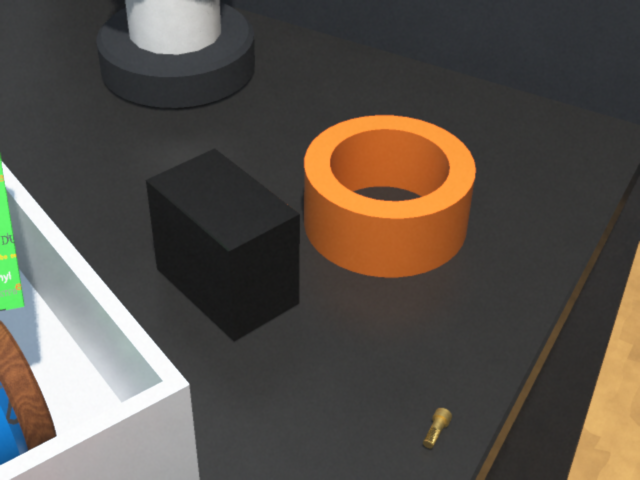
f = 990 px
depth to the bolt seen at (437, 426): 20.6 in
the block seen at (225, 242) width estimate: 4.4 in
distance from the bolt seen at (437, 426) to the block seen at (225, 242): 5.9 in
